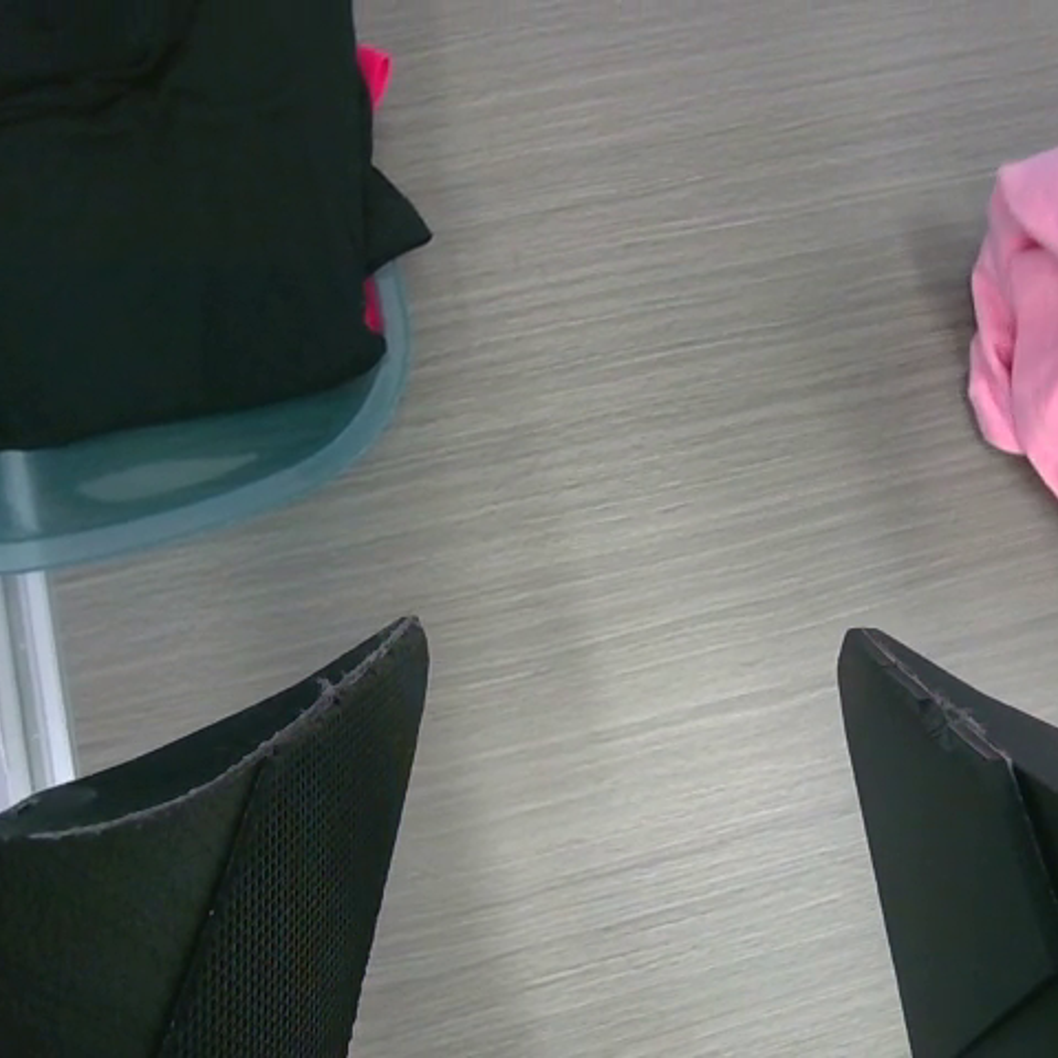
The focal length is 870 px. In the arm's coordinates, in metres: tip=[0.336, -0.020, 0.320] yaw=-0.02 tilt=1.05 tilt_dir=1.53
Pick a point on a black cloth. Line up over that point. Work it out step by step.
Black cloth: pixel (175, 210)
Spot straight below the gripper: (614, 671)
Gap right in the picture ≈ -0.203 m
Gap up in the picture ≈ 0.204 m
Picture right, in the arm's axes = (cos(yaw), sin(yaw)) = (cos(-0.02), sin(-0.02)) = (1.000, -0.020)
Picture up, in the arm's axes = (-sin(yaw), cos(yaw)) = (0.020, 1.000)
Move = gap right · picture right + gap up · picture up = -0.203 · (1.000, -0.020) + 0.204 · (0.020, 1.000) = (-0.199, 0.208) m
Target = tip + move = (0.336, -0.020) + (-0.199, 0.208) = (0.137, 0.188) m
Distance to move = √((-0.199)² + 0.208²) = 0.288 m
Lined up before the move (within 0.02 m)? 0.288 ≥ 0.02, so no
